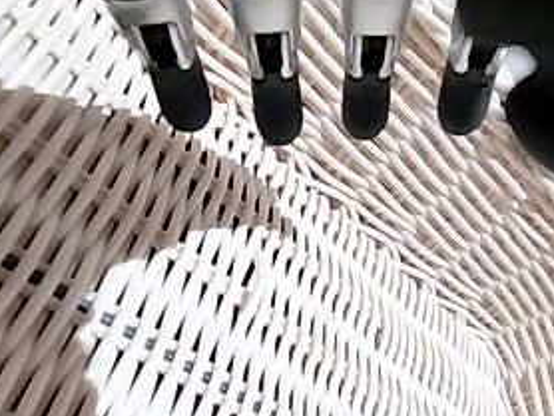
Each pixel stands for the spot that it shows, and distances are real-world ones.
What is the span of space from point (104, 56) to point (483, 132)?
0.391ft

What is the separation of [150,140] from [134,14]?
0.053m

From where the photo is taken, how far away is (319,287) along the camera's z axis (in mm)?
187

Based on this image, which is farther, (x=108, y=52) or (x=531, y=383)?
(x=531, y=383)

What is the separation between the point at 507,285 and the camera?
0.247 metres

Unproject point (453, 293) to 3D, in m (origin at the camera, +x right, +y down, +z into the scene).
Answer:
(0.070, 0.034, 0.244)

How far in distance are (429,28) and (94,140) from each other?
0.101 m

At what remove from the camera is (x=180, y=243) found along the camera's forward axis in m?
0.155

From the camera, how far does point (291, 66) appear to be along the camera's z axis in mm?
128

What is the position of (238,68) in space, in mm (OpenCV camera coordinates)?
(-11, -40, 190)

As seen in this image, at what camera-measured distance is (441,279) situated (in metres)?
0.241

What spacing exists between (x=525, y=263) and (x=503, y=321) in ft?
0.097

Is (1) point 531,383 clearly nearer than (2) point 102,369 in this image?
No

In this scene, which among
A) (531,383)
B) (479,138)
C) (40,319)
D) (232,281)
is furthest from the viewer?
(531,383)

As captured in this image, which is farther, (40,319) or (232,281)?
(232,281)

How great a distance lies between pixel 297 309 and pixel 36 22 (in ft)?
0.313

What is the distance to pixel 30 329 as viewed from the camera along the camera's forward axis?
0.380 feet

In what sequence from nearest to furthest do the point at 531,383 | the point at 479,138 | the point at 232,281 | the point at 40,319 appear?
1. the point at 40,319
2. the point at 232,281
3. the point at 479,138
4. the point at 531,383

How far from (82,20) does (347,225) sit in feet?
0.335

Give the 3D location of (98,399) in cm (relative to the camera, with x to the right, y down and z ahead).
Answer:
(-3.5, 3.8, 12.0)

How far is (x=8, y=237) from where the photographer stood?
0.396 feet

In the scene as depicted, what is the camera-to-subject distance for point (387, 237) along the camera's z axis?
0.741 ft

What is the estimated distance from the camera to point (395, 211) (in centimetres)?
22.3
